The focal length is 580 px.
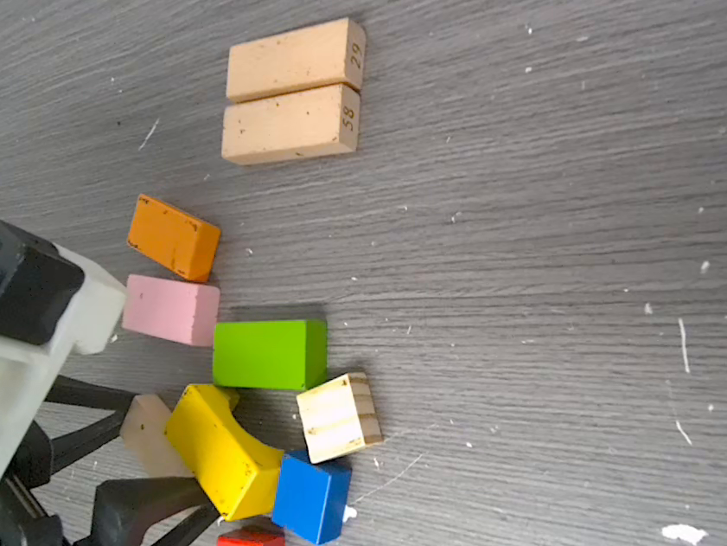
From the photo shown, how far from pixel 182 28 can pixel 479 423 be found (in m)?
0.275

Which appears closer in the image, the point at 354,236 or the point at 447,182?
the point at 447,182

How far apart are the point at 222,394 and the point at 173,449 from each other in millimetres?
33

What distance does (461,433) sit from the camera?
0.735ft

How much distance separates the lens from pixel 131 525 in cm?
23.1

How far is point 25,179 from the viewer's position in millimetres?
449

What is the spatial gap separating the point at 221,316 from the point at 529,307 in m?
0.168

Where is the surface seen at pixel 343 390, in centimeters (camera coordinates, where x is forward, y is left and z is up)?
(24.3, 0.8, -4.7)

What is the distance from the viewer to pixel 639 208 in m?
0.196

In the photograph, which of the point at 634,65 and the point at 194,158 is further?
the point at 194,158

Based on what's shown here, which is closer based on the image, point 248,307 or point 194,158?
point 248,307

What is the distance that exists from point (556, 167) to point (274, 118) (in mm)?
135

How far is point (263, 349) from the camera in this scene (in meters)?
0.272

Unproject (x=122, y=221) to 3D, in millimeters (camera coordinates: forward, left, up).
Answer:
(373, 146, 28)

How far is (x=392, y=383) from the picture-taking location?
24.5cm

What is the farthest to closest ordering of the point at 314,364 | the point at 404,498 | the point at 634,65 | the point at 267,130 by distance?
1. the point at 267,130
2. the point at 314,364
3. the point at 404,498
4. the point at 634,65

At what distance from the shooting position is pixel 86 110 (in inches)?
16.17

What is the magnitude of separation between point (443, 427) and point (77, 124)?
328mm

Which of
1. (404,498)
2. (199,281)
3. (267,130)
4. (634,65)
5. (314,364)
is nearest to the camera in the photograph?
(634,65)

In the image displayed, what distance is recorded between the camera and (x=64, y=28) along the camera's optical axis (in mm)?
438

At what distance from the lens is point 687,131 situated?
0.190 metres

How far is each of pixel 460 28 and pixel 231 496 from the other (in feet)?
0.693

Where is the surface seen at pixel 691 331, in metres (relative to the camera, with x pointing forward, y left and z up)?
(0.181, -0.107, -0.018)
